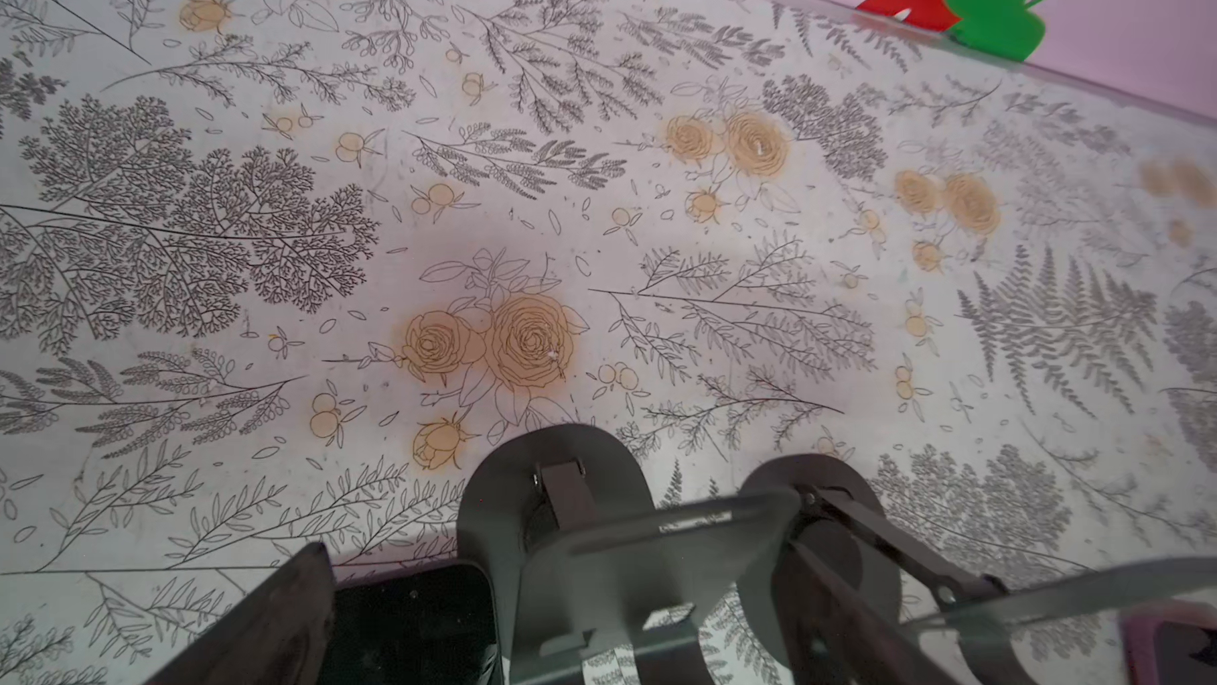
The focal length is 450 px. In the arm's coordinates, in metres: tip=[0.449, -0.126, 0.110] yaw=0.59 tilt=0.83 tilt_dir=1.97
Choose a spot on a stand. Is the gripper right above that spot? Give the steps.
Stand: at (494, 515)
Spot straight below the gripper: (506, 528)
Offset right in the image ≈ -0.005 m
Offset up in the image ≈ 0.005 m
Image right, in the arm's axes = (cos(yaw), sin(yaw)) = (cos(0.59), sin(0.59)) = (0.831, 0.556)
Image up, in the arm's axes = (-sin(yaw), cos(yaw)) = (-0.556, 0.831)
Move = offset right · image right + offset up · image up = -0.005 · (0.831, 0.556) + 0.005 · (-0.556, 0.831) = (-0.007, 0.001) m
Goal = tip + move = (0.449, -0.126) + (-0.007, 0.001) = (0.442, -0.125) m
Distance to move = √((-0.007)² + 0.001²) = 0.007 m
Lined up (within 0.02 m)? 0.007 < 0.02, so yes
